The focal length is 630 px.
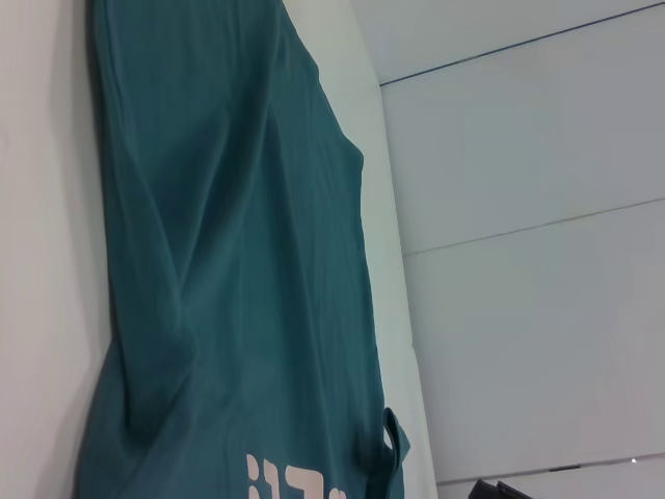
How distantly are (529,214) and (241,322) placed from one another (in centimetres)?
81.1

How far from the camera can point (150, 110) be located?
1.020ft

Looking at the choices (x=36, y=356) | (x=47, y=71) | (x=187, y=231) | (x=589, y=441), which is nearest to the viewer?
(x=36, y=356)

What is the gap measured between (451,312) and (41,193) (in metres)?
0.874

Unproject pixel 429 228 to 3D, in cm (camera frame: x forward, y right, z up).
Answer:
(111.6, 18.2, 4.5)

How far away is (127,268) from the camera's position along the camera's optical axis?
0.250 m

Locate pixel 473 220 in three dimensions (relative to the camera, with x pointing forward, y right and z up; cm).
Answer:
(109.4, 25.4, 5.7)

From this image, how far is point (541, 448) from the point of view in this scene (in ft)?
2.984

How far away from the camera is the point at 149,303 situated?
0.246 meters

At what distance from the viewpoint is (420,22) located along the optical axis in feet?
3.782

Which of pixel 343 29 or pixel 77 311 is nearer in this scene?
pixel 77 311

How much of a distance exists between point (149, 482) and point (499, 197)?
3.160 feet

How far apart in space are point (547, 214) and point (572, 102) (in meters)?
0.225

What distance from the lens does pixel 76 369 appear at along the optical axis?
226mm

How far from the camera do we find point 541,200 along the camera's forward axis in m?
1.069

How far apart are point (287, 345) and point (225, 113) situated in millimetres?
156

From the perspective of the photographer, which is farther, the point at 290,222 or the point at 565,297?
the point at 565,297

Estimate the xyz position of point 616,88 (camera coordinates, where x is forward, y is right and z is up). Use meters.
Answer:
(1.109, 0.503, 0.286)

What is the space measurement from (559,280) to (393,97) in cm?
49.8

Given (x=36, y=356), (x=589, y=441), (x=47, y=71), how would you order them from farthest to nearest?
(x=589, y=441) > (x=47, y=71) > (x=36, y=356)

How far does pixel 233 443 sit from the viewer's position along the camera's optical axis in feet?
1.013

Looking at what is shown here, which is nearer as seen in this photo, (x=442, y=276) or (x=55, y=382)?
(x=55, y=382)

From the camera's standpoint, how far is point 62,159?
0.799 ft
